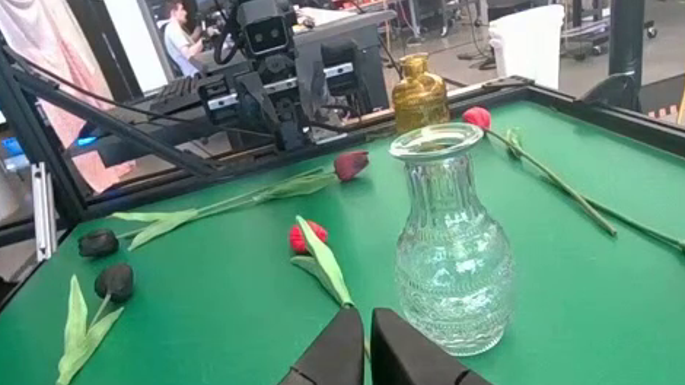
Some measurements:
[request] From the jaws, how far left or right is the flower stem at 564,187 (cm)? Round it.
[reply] Looks like 22cm right.
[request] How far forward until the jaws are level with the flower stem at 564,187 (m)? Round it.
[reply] 0.34m more.
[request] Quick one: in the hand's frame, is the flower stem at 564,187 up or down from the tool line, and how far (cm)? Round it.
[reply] The gripper should go 4cm down.
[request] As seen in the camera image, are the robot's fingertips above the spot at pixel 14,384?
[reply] Yes.
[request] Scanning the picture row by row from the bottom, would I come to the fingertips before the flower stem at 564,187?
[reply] Yes.
